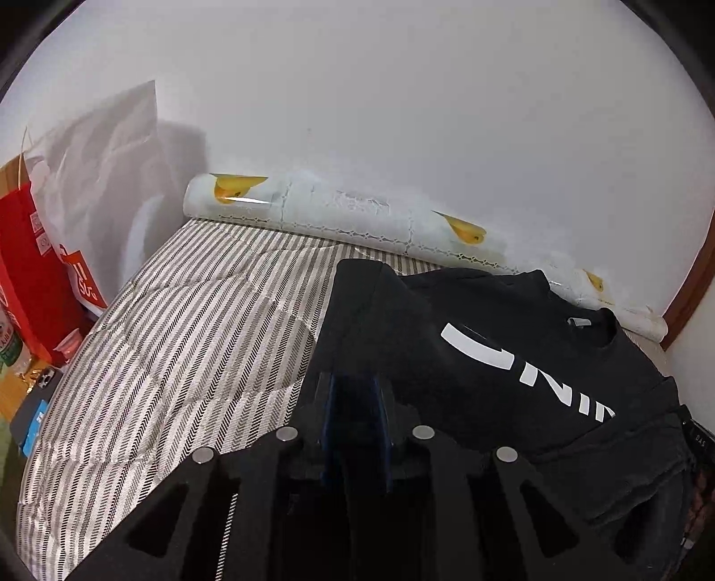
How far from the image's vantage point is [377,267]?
17.4cm

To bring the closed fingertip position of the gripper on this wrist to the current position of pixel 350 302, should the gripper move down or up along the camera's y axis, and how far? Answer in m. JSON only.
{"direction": "up", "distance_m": 0.039}

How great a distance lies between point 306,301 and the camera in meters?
0.201

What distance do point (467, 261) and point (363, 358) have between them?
190 mm

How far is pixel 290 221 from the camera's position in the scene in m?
0.253

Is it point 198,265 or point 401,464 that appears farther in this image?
point 198,265

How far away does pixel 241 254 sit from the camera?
22.9 cm

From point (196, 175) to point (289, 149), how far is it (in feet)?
0.412

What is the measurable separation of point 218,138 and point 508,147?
0.342 m

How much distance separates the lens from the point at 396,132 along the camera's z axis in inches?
9.84

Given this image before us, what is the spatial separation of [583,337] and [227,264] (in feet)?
1.198

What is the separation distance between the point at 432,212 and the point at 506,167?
0.378 feet

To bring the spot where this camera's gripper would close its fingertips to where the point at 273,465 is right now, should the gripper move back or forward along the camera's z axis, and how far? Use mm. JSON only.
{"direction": "back", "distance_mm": 74}

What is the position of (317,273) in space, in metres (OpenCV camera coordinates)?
(-0.031, -0.030, 0.228)

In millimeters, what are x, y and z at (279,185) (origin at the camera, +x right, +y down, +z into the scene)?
(-77, -128, 255)

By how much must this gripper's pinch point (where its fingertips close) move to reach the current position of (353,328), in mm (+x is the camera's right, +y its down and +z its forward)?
(0, -25, 11)

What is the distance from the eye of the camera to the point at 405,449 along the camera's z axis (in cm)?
6.5

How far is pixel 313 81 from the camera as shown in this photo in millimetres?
215

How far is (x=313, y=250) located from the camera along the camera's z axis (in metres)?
0.251

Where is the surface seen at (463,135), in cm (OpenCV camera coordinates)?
(12.0, -19.3, 24.3)

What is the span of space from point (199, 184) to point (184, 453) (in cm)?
25.9

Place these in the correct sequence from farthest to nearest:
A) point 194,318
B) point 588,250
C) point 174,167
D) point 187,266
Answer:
point 588,250
point 174,167
point 187,266
point 194,318

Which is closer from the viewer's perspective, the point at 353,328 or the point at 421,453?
the point at 421,453

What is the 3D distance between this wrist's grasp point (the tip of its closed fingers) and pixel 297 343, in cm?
5.8

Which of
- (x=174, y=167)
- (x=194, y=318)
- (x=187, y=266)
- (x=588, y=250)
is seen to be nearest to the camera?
(x=194, y=318)

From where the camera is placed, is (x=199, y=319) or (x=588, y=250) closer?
(x=199, y=319)

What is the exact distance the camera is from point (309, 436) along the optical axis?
6.9cm
